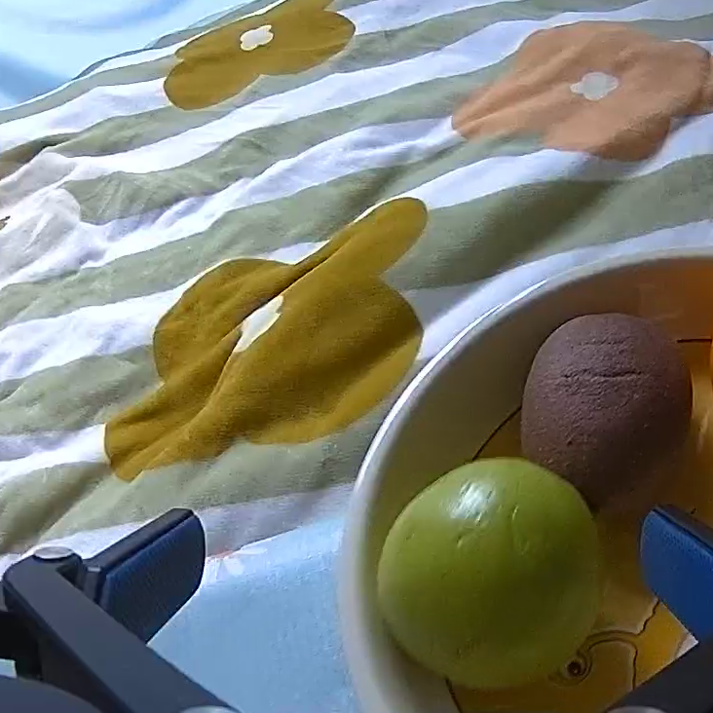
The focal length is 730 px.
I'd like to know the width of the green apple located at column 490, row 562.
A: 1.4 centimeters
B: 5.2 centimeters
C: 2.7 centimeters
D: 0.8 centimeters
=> B
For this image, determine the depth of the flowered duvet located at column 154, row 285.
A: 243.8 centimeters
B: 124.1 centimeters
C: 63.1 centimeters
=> C
